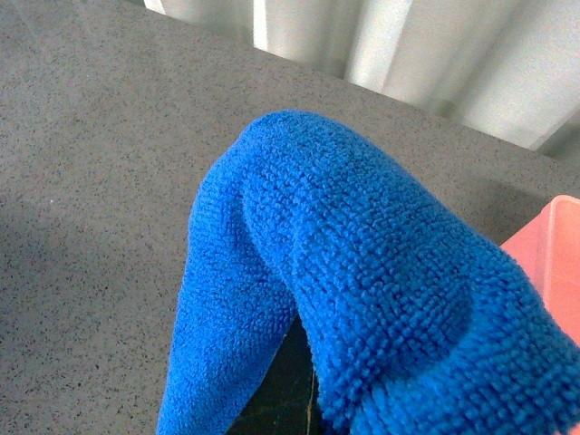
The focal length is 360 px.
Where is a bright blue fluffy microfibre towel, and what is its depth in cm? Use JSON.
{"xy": [433, 337], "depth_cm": 6.1}
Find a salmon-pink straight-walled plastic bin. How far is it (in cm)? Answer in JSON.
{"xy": [545, 246], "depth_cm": 26.2}
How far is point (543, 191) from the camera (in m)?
0.401
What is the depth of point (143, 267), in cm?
33.8
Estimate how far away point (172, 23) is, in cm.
48.3
